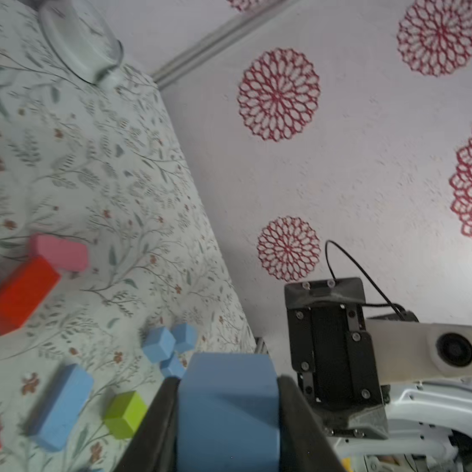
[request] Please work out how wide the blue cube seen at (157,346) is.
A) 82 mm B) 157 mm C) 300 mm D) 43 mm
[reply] D
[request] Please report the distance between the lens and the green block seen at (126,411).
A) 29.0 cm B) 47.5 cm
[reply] A
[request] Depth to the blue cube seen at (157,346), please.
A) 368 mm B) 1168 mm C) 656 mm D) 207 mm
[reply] A
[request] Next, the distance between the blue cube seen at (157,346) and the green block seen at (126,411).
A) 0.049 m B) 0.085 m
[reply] B
